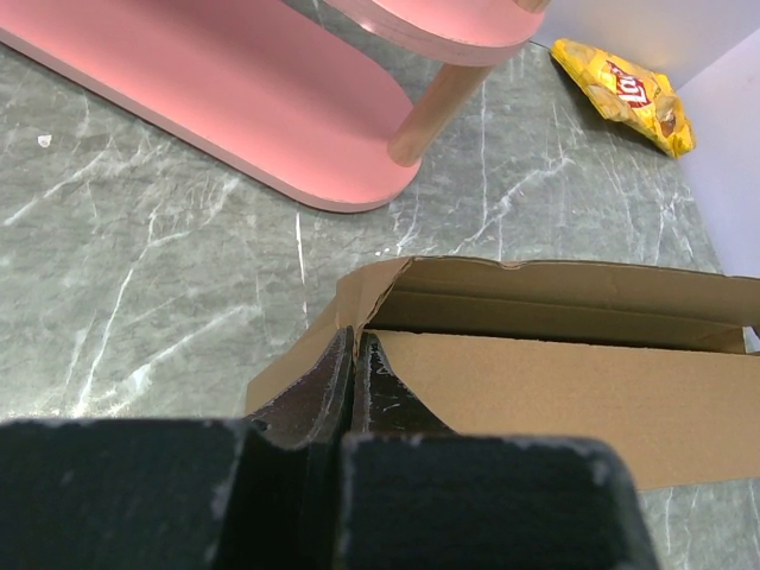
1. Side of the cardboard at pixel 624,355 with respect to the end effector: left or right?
Hmm, right.
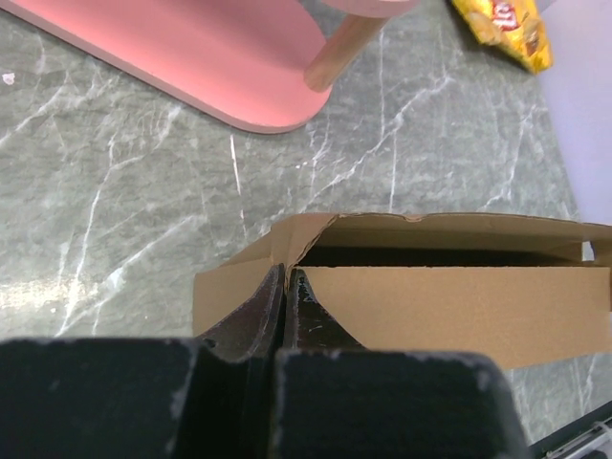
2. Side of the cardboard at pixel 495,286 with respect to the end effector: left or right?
Hmm, right.
